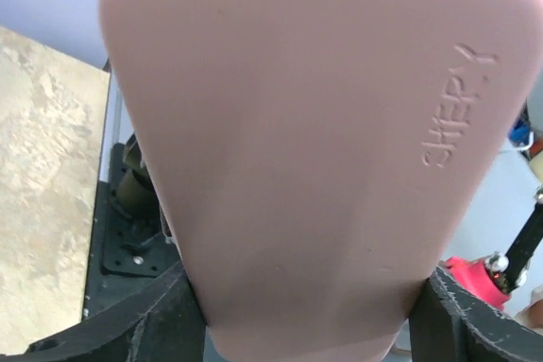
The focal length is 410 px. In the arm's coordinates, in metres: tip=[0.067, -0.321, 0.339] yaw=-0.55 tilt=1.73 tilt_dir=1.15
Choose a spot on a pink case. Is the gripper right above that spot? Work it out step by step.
Pink case: at (325, 81)
Where the gripper would land: below the image
Offset right in the image ≈ -0.048 m
Offset up in the image ≈ -0.041 m, ignoring height (the point only appears above the landing spot because of the viewpoint)
Image right, in the arm's axes = (cos(yaw), sin(yaw)) = (cos(-0.55), sin(-0.55)) = (0.853, -0.523)
Image up, in the arm's axes = (-sin(yaw), cos(yaw)) = (0.523, 0.853)
Move = offset right × image right + offset up × image up = -0.048 × (0.853, -0.523) + (-0.041) × (0.523, 0.853) = (-0.062, -0.010) m
Goal = tip + move = (0.067, -0.321) + (-0.062, -0.010) = (0.005, -0.331) m
Length of the move = √((-0.062)² + (-0.010)²) = 0.063 m
Lined up (within 0.02 m)? 0.063 ≥ 0.02, so no
